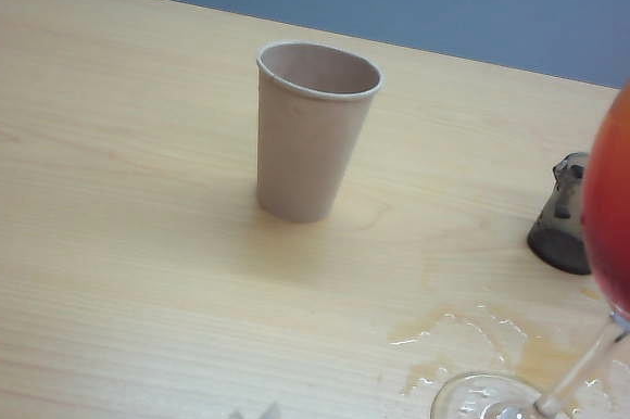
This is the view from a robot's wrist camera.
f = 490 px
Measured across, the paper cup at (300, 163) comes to 5.9 cm.
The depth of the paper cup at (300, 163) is 29.1 cm.
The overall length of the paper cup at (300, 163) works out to 11.0 cm.
